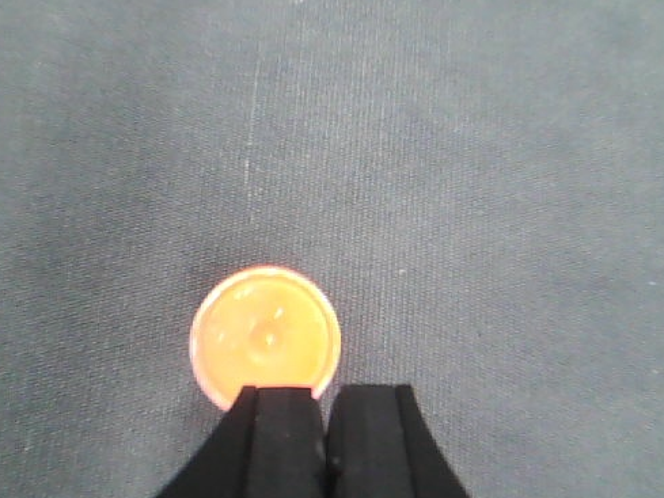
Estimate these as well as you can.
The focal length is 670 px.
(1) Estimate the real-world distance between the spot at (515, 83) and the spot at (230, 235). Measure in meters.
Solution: Close to 0.147 meters.
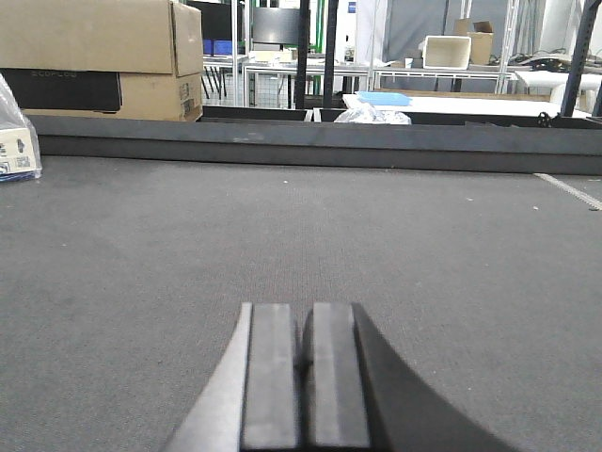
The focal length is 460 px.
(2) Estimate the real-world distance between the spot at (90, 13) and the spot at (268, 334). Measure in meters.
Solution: Close to 0.900 meters.
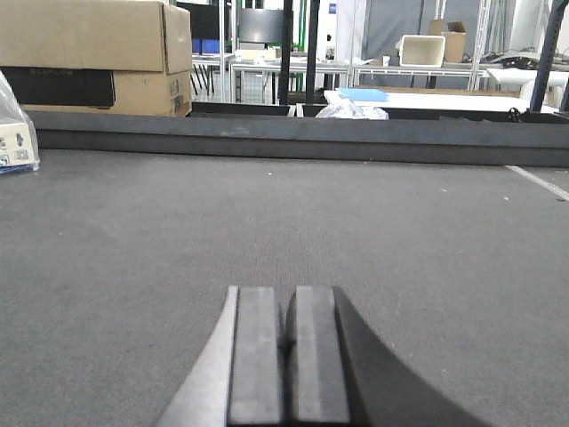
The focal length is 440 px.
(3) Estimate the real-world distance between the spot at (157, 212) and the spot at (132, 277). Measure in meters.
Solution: Close to 0.176 meters.
